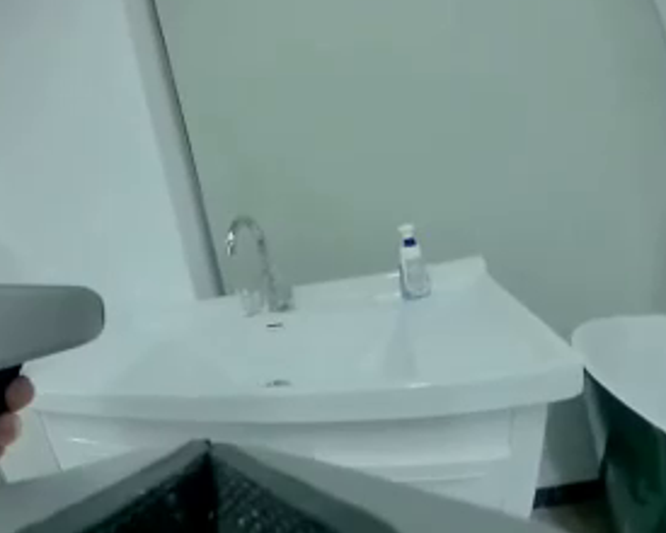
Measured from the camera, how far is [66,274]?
1.037 metres

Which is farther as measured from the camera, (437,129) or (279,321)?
(437,129)

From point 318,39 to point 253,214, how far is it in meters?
0.549

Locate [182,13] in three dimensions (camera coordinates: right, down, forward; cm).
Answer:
(-43.5, -83.3, 97.8)

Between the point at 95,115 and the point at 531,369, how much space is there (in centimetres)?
121.5

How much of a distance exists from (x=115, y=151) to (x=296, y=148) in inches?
21.53

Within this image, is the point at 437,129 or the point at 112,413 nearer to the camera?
the point at 112,413

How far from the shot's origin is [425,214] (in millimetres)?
1048

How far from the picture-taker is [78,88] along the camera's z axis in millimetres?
897

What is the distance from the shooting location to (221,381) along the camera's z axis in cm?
55.2

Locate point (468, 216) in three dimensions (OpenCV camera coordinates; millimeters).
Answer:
(378, -135, 1038)

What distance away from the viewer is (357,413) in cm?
47.3

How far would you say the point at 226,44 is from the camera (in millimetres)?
991

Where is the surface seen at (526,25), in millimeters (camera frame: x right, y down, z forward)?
(566, -644, 911)

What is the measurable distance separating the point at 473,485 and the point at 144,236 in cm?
99.5

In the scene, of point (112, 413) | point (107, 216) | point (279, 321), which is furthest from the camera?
point (107, 216)

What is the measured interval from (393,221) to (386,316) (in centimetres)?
35.9

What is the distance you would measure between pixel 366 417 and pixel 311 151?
0.781m

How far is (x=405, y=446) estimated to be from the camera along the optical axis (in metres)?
0.513

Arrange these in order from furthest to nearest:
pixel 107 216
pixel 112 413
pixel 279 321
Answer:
pixel 107 216, pixel 279 321, pixel 112 413

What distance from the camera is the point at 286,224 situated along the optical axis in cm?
109.1

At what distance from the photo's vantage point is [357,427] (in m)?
0.516
